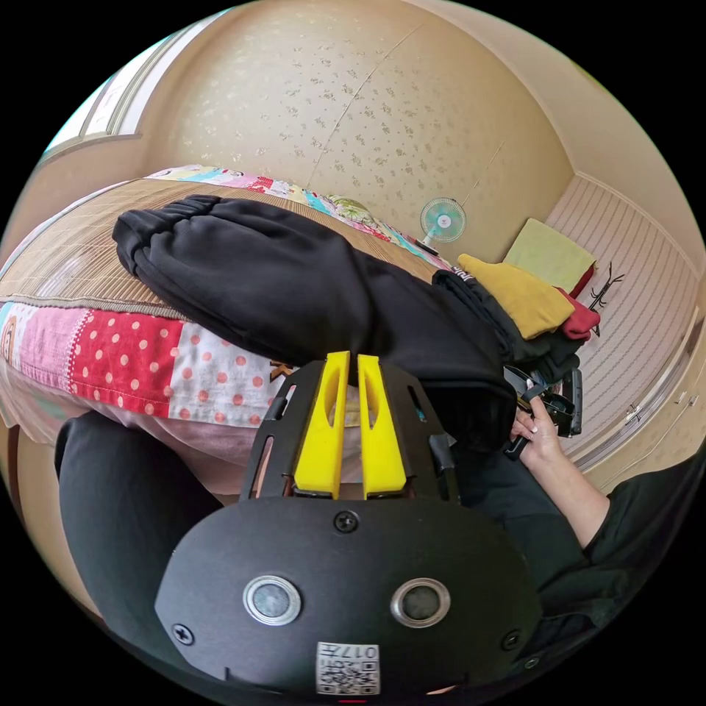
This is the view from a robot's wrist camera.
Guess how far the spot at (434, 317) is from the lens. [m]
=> 0.217 m
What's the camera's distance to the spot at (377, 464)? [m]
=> 0.068 m
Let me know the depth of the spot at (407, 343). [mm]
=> 182 mm
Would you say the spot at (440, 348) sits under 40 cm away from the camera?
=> yes
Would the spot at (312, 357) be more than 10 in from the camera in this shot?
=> no
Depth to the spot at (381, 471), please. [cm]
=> 6.5 cm
